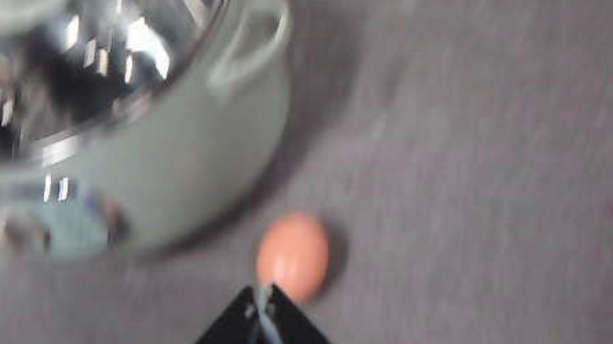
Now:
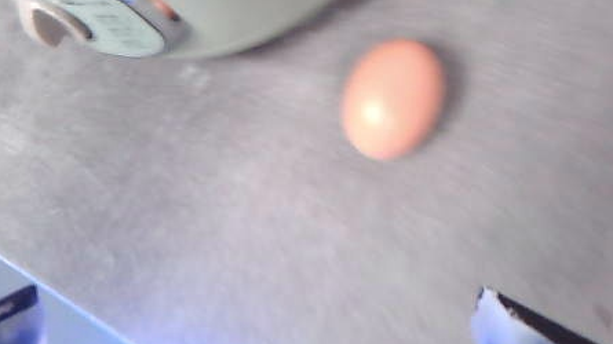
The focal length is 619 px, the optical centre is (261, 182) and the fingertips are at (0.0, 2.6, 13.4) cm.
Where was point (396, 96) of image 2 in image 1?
[298, 255]
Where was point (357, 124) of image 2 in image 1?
[271, 279]
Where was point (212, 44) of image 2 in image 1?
[148, 237]
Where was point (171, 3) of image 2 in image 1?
[116, 200]
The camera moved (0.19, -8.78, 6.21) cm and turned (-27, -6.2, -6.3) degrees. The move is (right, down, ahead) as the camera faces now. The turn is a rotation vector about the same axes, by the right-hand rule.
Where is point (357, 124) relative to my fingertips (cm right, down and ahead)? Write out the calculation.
Same point in image 1: (271, 279)
Lens distortion: small
Corrected for the turn = (271, 279) rotated by (27, 6.2, 6.3) degrees = (347, -16)
Disparity in y = -16 - 124 = -140 px
Pixels from centre = -16 - 182 = -198 px
Depth = (focal length × move down - pixels from centre × move ahead) / disparity = (619 × (-8.78) - (-198) × 6.21) / (-140) = (-5434.82 - (-1229.58)) / (-140) = -4205.24 / (-140) = 30.0 cm
Right of the camera = (x - centre x) × depth / focal length = (357 - 261) × 30.0 / 619 = 4.7 cm
Down from the camera = (y - centre y) × depth / focal length = (124 - 182) × 30.0 / 619 = -2.8 cm
From the fingertips = (right, down, depth) - fingertips = (4.7, -2.8, 30.0) - (0.0, 2.6, 13.4) = (4.7, -5.4, 16.6) cm
Would the fingertips close on that exact spot? no
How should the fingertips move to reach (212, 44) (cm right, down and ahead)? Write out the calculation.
Same point in image 1: (148, 237)
Lens distortion: small
Corrected for the turn = (148, 237) rotated by (27, 6.2, 6.3) degrees = (223, -76)
Disparity in y = -76 - 44 = -120 px
Pixels from centre = -76 - 182 = -258 px
Depth = (focal length × move down - pixels from centre × move ahead) / disparity = (619 × (-8.78) - (-258) × 6.21) / (-120) = (-5434.82 - (-1602.18)) / (-120) = -3832.64 / (-120) = 31.9 cm
Right of the camera = (x - centre x) × depth / focal length = (212 - 261) × 31.9 / 619 = -2.5 cm
Down from the camera = (y - centre y) × depth / focal length = (44 - 182) × 31.9 / 619 = -7.1 cm
From the fingertips = (right, down, depth) - fingertips = (-2.5, -7.1, 31.9) - (0.0, 2.6, 13.4) = (-2.5, -9.7, 18.5) cm
Would the fingertips close on that exact spot? no
